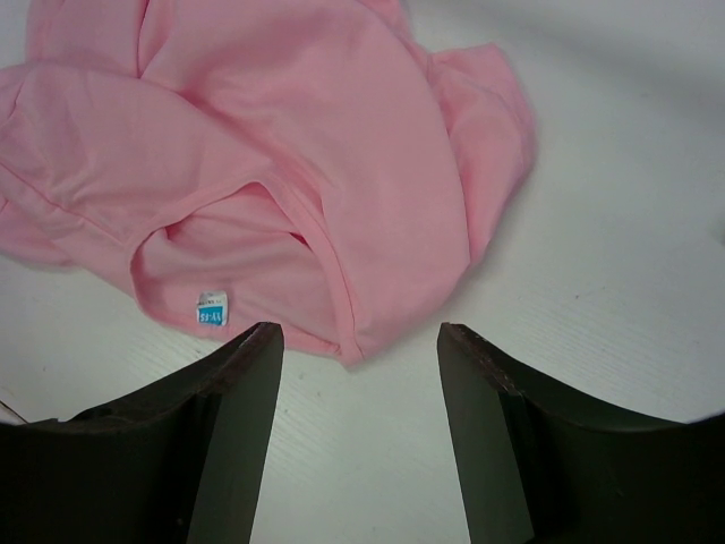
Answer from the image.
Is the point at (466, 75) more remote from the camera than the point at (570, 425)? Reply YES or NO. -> YES
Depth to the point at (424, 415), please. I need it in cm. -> The point at (424, 415) sits 29.6 centimeters from the camera.
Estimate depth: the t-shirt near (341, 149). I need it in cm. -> The camera is separated from the t-shirt near (341, 149) by 29.9 centimeters.
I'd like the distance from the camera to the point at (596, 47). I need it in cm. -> Along the camera's viewing axis, the point at (596, 47) is 30.0 centimeters out.
